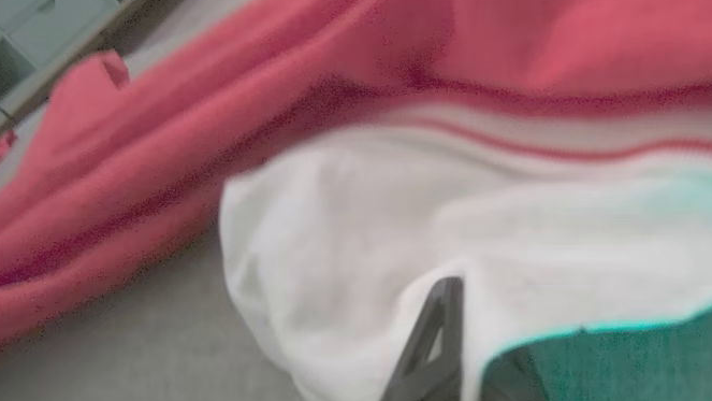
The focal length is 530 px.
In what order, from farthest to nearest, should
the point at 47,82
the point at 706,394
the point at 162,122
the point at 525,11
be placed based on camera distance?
the point at 47,82, the point at 162,122, the point at 525,11, the point at 706,394

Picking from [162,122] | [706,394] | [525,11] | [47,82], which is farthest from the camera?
[47,82]

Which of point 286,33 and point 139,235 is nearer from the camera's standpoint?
point 286,33

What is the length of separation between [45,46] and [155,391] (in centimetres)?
226.2

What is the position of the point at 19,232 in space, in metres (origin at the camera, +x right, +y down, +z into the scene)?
(-0.108, 0.011, 0.194)

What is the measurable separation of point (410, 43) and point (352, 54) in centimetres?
1.6

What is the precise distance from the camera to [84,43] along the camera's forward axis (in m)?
2.210

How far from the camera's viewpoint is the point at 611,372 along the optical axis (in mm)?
92

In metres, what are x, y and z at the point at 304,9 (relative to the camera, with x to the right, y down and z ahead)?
(-0.014, -0.056, 0.166)

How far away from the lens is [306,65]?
15.4cm

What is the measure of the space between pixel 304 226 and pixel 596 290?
7.1cm

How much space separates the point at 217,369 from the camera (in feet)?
0.502

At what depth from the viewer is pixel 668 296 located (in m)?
0.090

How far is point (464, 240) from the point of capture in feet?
0.397

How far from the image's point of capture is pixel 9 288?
7.81 inches

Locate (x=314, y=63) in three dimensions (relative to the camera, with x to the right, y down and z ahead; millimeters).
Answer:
(-11, -37, 153)

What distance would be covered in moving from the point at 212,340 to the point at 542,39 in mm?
124

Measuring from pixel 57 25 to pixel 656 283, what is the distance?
2.416 metres

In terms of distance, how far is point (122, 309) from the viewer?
198 millimetres

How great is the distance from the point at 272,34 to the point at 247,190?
1.97 inches

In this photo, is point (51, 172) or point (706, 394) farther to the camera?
point (51, 172)

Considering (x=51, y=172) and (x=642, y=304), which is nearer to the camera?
(x=642, y=304)

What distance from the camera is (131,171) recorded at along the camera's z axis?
7.00 inches
